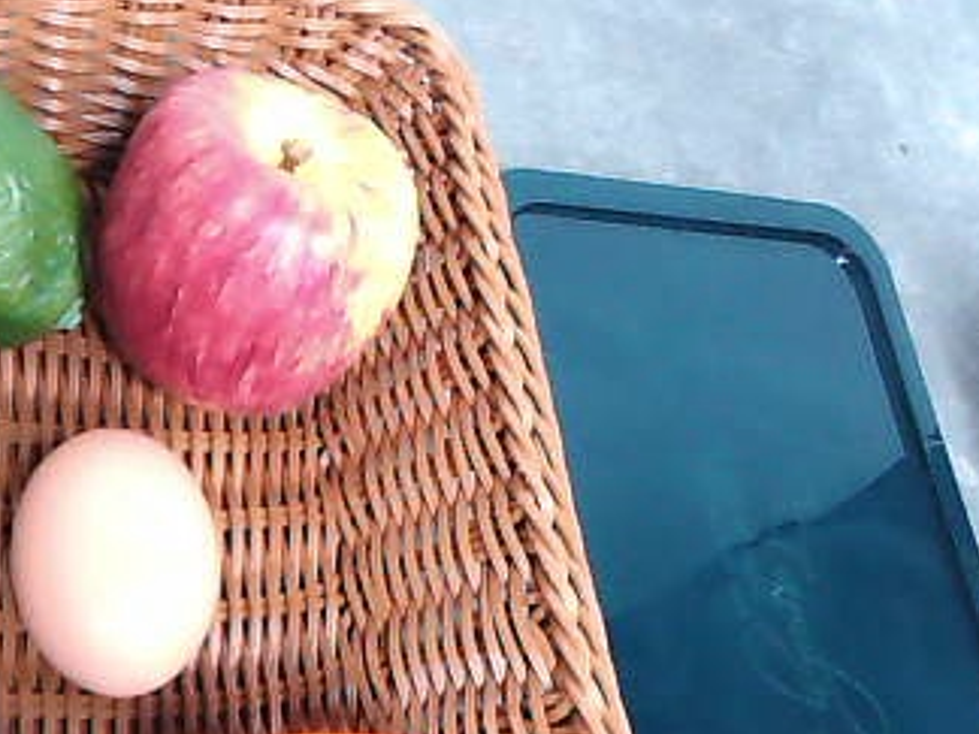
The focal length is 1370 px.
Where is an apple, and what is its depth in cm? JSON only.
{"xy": [261, 212], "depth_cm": 28.5}
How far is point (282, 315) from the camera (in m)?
0.29
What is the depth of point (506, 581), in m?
0.31
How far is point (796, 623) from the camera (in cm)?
40.3
